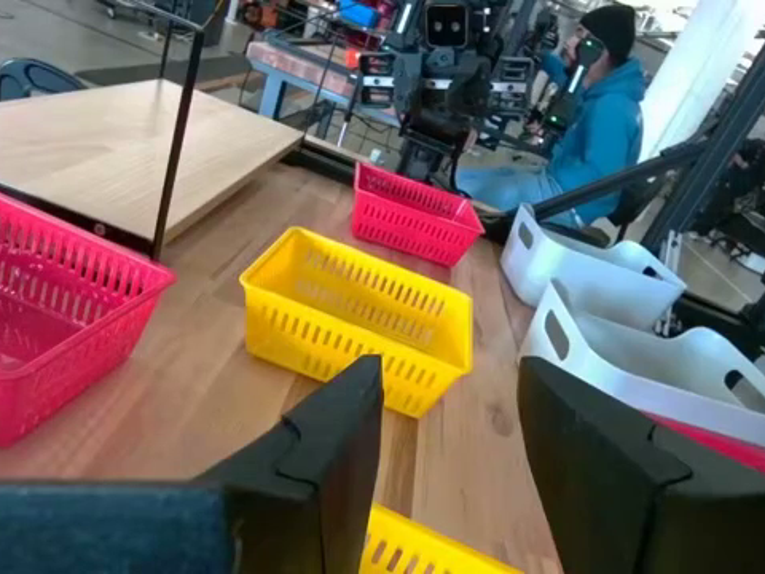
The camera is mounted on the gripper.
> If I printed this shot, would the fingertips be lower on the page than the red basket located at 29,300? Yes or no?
Yes
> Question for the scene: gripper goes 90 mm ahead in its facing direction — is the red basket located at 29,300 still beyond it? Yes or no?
Yes
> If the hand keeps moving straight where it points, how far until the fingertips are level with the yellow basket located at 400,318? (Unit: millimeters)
Around 294 mm
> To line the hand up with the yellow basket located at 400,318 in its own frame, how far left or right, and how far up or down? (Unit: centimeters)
Left 2.2 cm; down 10.9 cm
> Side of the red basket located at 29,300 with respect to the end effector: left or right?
Left
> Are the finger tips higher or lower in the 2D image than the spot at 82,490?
Higher
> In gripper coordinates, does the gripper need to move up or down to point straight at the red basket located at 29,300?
Down
